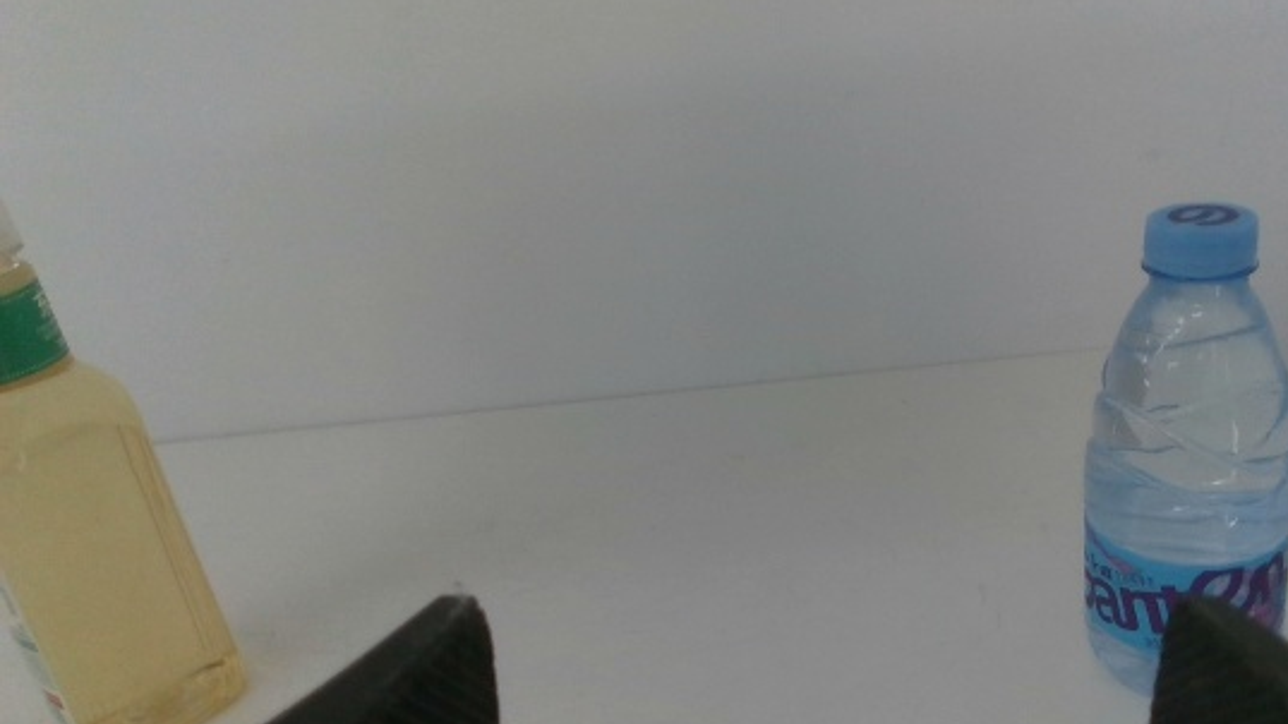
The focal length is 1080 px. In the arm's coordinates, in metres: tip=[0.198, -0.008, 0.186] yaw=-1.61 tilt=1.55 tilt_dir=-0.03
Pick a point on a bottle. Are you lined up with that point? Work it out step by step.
Bottle: at (1190, 447)
Going straight down, the gripper lands: below the image
Error right in the image ≈ 0.114 m
Error up in the image ≈ 0.210 m
Image right, in the arm's axes = (cos(yaw), sin(yaw)) = (cos(-1.61), sin(-1.61)) = (-0.039, -0.999)
Image up, in the arm's axes = (-sin(yaw), cos(yaw)) = (0.999, -0.039)
Move = error right × image right + error up × image up = 0.114 × (-0.039, -0.999) + 0.210 × (0.999, -0.039) = (0.205, -0.122) m
New position = tip + move = (0.198, -0.008) + (0.205, -0.122) = (0.403, -0.130) m
Distance to move = √(0.205² + (-0.122)²) = 0.239 m
Lined up (within 0.02 m)? 0.239 ≥ 0.02, so no
